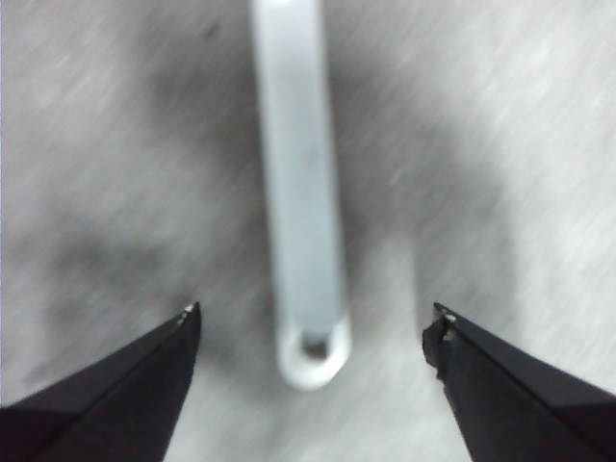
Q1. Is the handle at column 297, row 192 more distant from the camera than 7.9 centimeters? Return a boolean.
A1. true

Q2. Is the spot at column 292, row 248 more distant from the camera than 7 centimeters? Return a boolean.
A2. true

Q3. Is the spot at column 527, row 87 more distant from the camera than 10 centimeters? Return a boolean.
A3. true

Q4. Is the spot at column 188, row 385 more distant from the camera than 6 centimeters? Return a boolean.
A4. true

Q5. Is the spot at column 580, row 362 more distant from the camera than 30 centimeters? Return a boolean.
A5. false

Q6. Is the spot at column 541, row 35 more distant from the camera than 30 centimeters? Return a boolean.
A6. false

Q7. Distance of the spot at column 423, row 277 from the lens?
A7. ~14.6 centimeters

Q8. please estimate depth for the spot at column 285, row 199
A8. ~14.3 centimeters

